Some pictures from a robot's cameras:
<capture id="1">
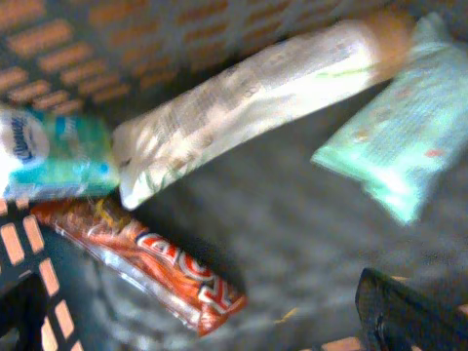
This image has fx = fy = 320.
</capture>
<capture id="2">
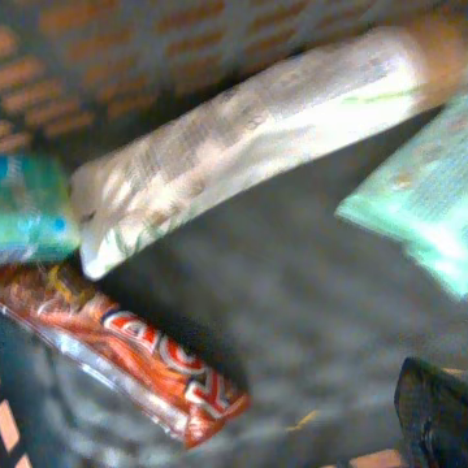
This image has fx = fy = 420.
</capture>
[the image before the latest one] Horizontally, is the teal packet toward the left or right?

right

